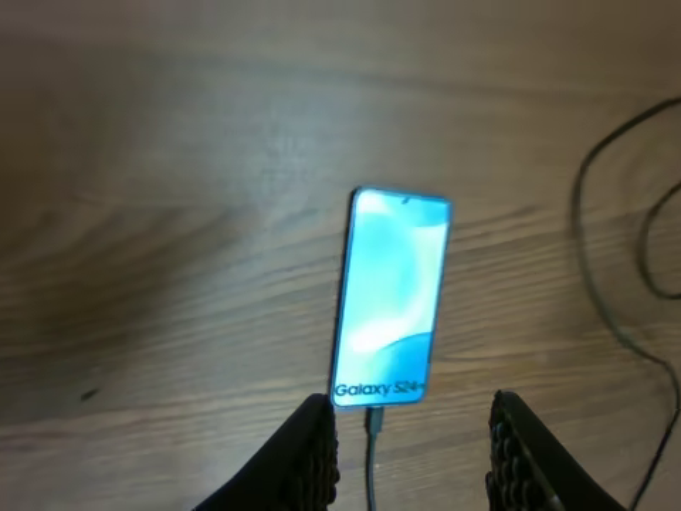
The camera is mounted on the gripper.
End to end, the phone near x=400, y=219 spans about 16 centimeters.
